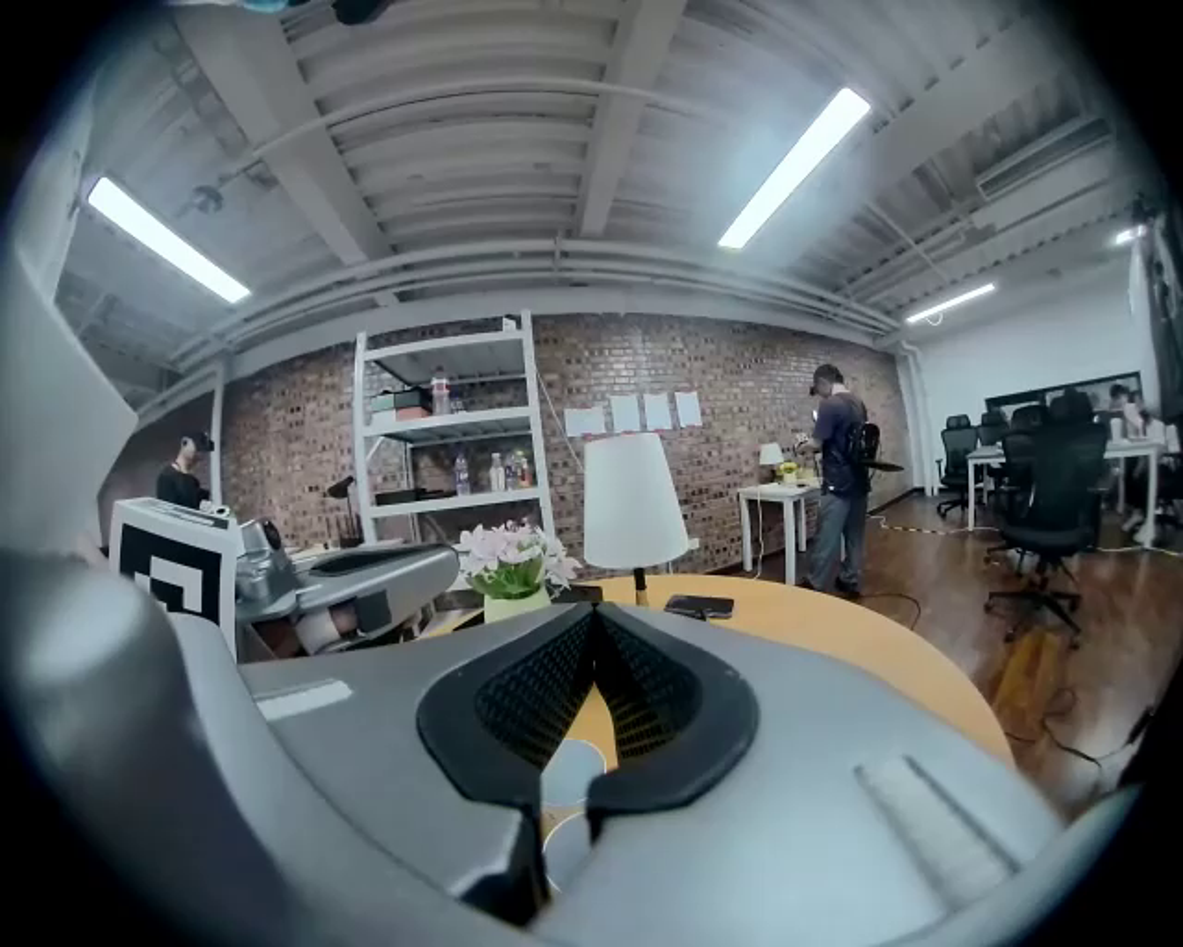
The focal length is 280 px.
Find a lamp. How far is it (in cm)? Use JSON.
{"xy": [634, 528], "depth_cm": 34.2}
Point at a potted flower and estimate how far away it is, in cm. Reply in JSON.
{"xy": [511, 561], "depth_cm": 43.4}
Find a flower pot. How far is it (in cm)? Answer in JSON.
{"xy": [500, 609], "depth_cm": 41.9}
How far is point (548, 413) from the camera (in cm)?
200.1
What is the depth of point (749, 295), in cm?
214.5
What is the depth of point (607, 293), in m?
2.125
